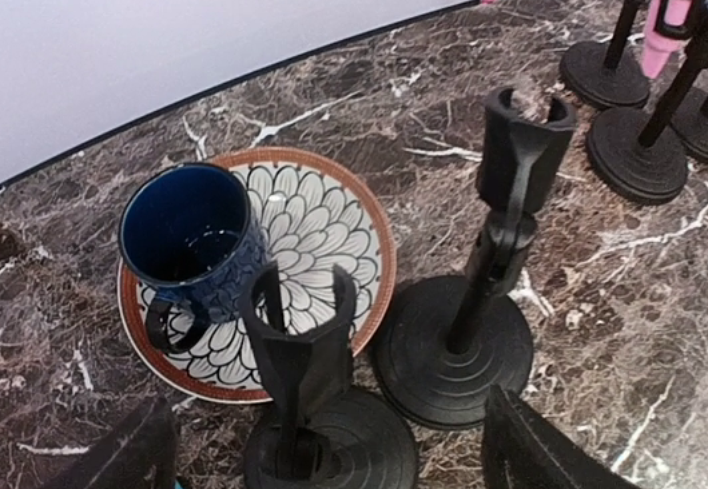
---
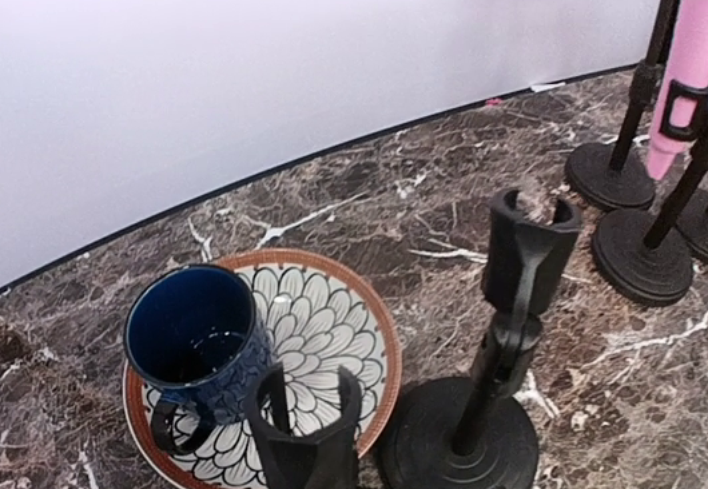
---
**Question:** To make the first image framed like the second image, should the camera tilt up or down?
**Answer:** up

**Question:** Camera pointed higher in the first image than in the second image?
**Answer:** no

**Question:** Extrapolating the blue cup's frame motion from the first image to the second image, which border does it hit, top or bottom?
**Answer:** bottom

